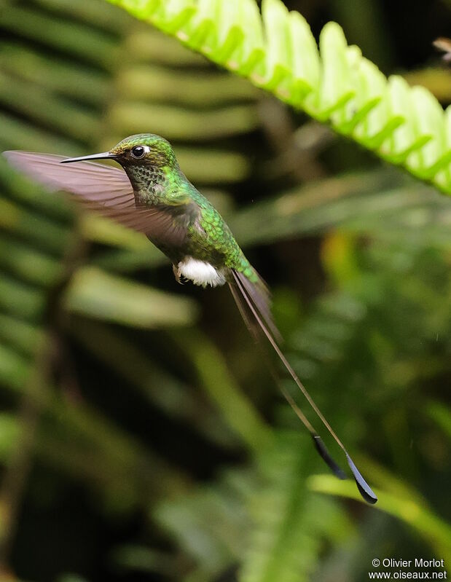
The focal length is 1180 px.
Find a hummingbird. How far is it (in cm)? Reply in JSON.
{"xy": [178, 238], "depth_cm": 28.5}
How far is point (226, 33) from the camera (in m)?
0.283
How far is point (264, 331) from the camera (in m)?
0.275
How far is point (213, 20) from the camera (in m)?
0.284
